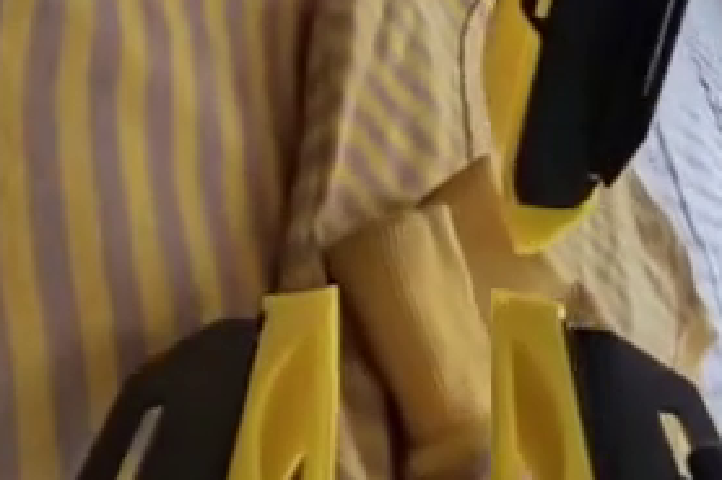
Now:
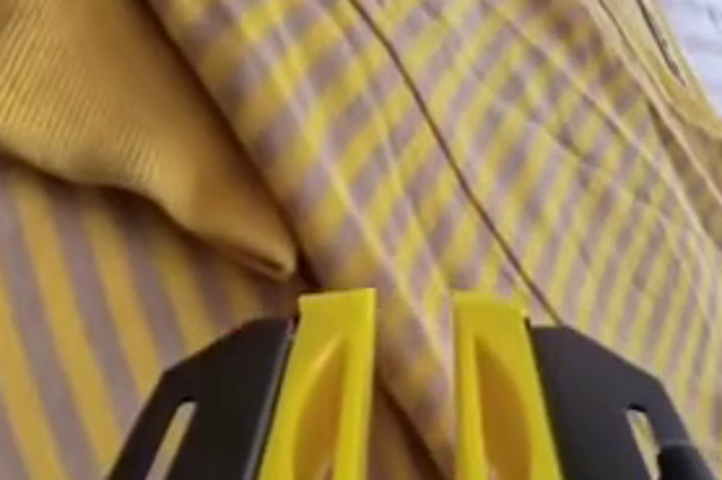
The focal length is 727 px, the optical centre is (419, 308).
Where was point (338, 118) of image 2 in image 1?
out of view
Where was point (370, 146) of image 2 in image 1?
out of view
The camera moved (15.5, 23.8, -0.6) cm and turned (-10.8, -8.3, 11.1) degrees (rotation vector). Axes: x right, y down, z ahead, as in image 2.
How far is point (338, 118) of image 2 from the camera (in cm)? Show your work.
Match in image 1: out of view, so can't triangulate
Depth by eye ≈ 24.5 cm
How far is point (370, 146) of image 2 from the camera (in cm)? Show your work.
Match in image 1: out of view, so can't triangulate
Depth by eye ≈ 25.5 cm
